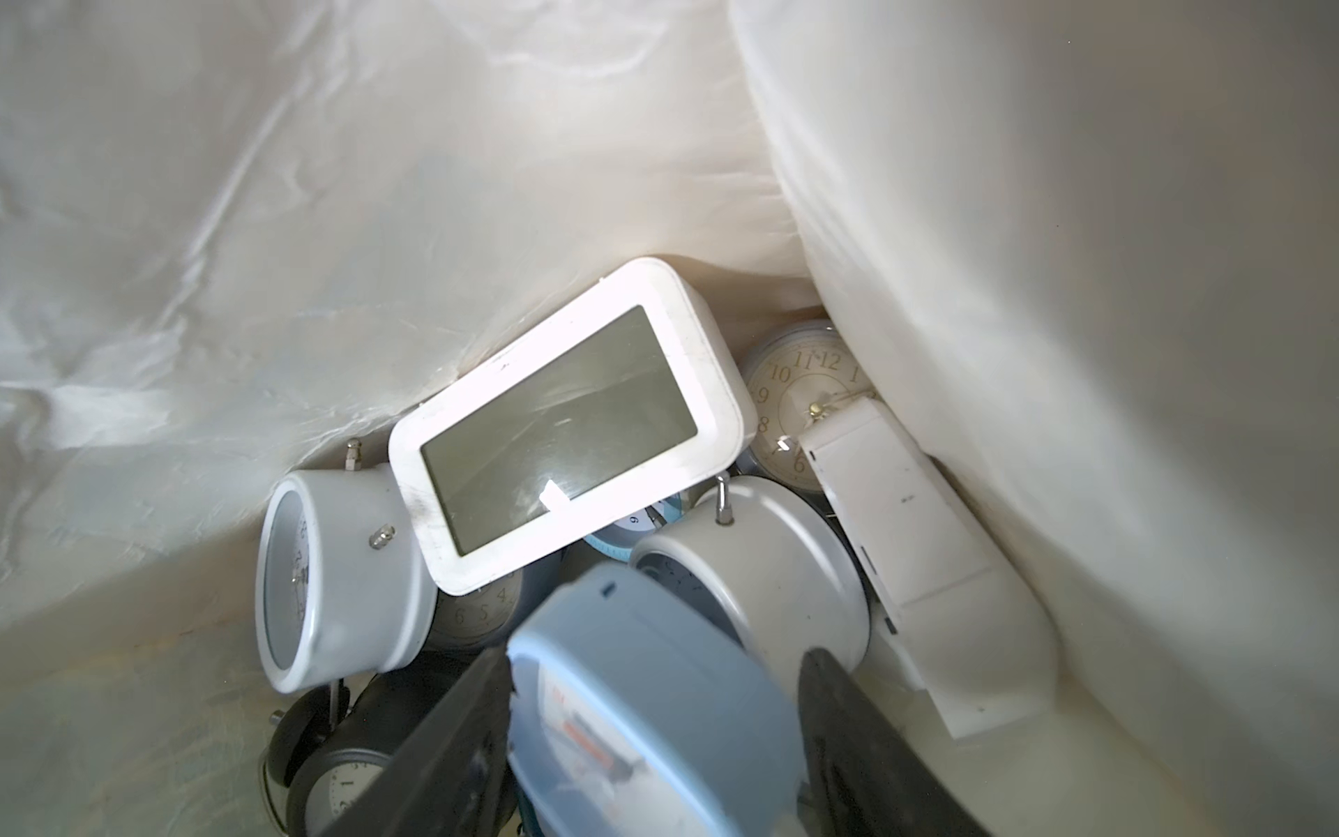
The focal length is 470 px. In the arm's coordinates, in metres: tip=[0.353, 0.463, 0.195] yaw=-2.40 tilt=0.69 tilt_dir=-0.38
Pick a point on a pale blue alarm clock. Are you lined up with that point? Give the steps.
Pale blue alarm clock: at (651, 725)
Going straight down, the gripper lands at: (679, 654)
Offset right in the picture ≈ -0.001 m
Offset up in the picture ≈ -0.009 m
Picture right, in the arm's axes = (cos(yaw), sin(yaw)) = (cos(-2.40), sin(-2.40)) = (-0.737, -0.675)
Picture up, in the arm's axes = (-sin(yaw), cos(yaw)) = (0.675, -0.737)
Move = offset right × picture right + offset up × picture up = -0.001 × (-0.737, -0.675) + (-0.009) × (0.675, -0.737) = (-0.005, 0.007) m
New position = tip + move = (0.353, 0.463) + (-0.005, 0.007) = (0.348, 0.470) m
Length of the move = √((-0.005)² + 0.007²) = 0.009 m
Lined up (within 0.02 m)? 0.009 < 0.02, so yes
